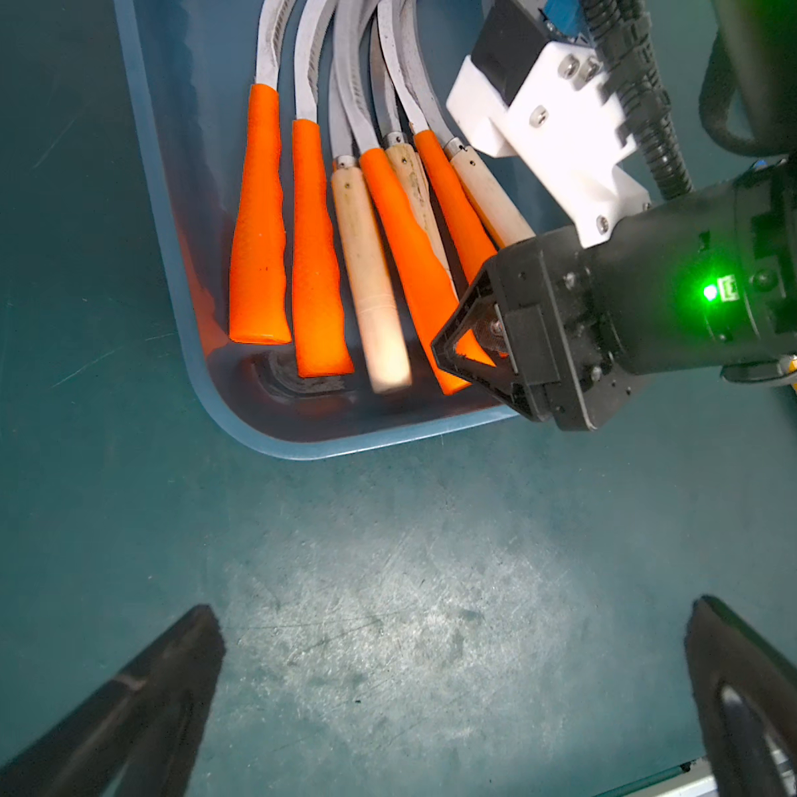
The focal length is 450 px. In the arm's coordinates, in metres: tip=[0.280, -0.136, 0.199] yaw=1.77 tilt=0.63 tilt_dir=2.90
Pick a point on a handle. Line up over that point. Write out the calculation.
Handle: at (255, 311)
Where the gripper would land: (345, 505)
Error right in the picture ≈ -0.054 m
Error up in the picture ≈ 0.106 m
Picture right, in the arm's axes = (cos(yaw), sin(yaw)) = (cos(1.77), sin(1.77)) = (-0.198, 0.980)
Picture up, in the arm's axes = (-sin(yaw), cos(yaw)) = (-0.980, -0.198)
Move = error right × picture right + error up × picture up = -0.054 × (-0.198, 0.980) + 0.106 × (-0.980, -0.198) = (-0.093, -0.074) m
New position = tip + move = (0.280, -0.136) + (-0.093, -0.074) = (0.187, -0.210) m
Distance to move = √((-0.093)² + (-0.074)²) = 0.119 m
Lined up already (within 0.02 m)? 0.119 ≥ 0.02, so no
